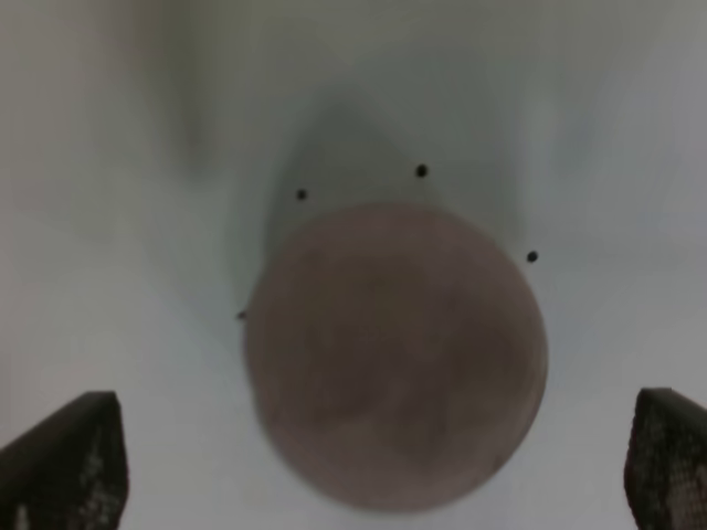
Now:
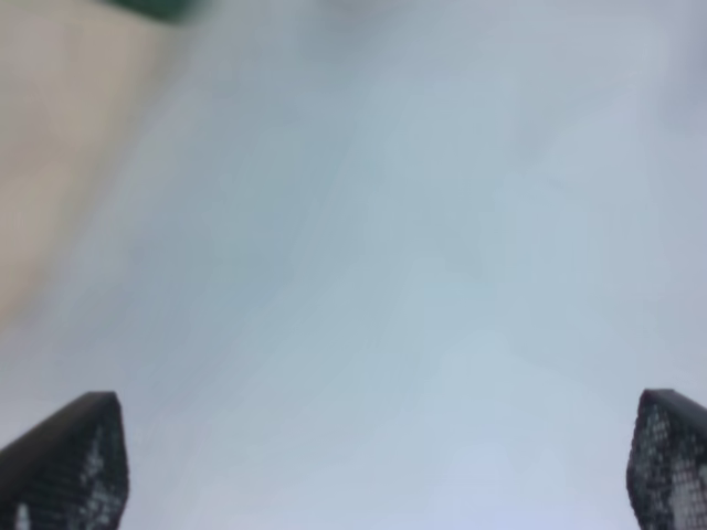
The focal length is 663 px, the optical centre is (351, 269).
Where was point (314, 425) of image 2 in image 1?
out of view
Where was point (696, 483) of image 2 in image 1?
on the gripper
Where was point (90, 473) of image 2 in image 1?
on the gripper
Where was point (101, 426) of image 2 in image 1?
on the gripper
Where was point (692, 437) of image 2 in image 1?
on the gripper
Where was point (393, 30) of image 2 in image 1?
out of view
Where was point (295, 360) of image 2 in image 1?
out of view
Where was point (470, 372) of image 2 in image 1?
out of view
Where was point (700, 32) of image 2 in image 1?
out of view
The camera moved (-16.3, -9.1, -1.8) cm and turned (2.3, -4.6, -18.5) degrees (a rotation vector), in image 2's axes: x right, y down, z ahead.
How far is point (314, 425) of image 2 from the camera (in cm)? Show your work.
In image 1: out of view, so can't triangulate
Depth ≈ 21.6 cm
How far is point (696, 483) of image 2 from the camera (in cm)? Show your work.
In image 1: it moves with the camera, so can't triangulate
Depth ≈ 9.9 cm
